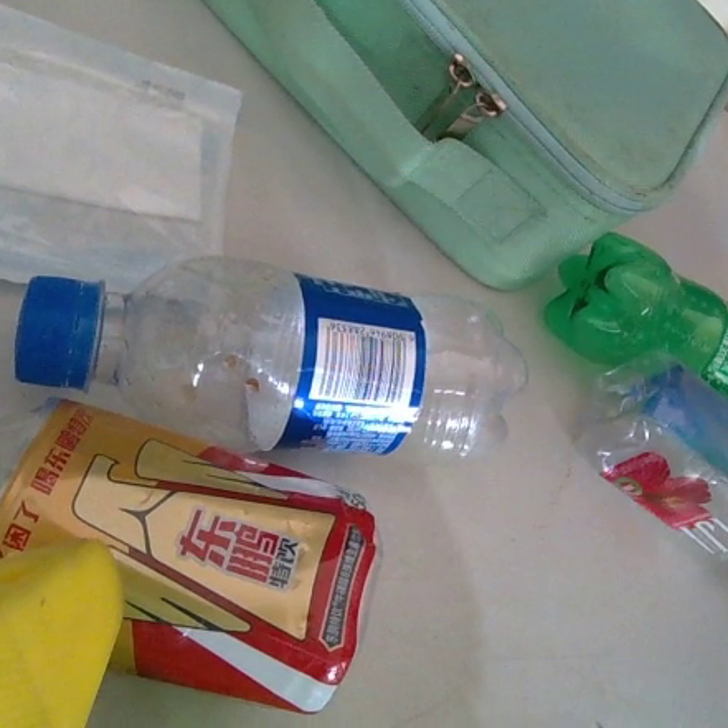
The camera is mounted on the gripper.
Operator: Please say if the green bottle is on the left or right of the tool.
Robot: right
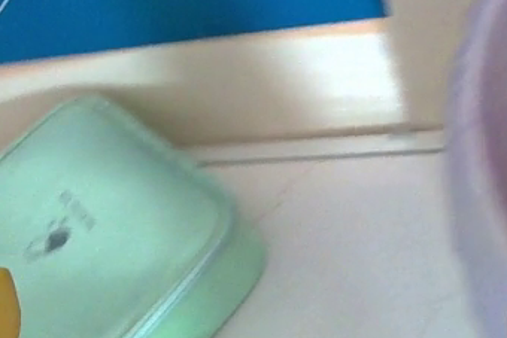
Operator: Please say if the lilac-lined bin seen at (482, 106) is on the left or right of the tool.
Robot: right
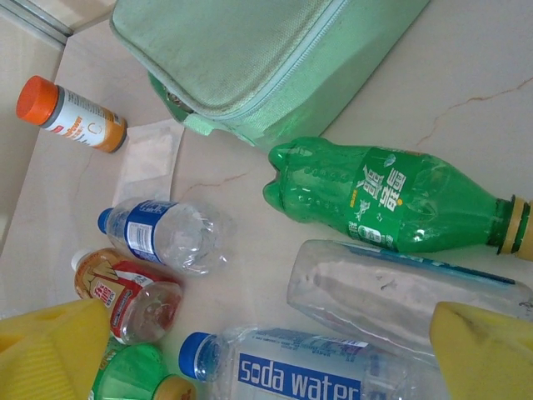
Operator: Please say if the red-labelled bottle seen at (125, 292) is on the left or right of the tool.
Robot: left
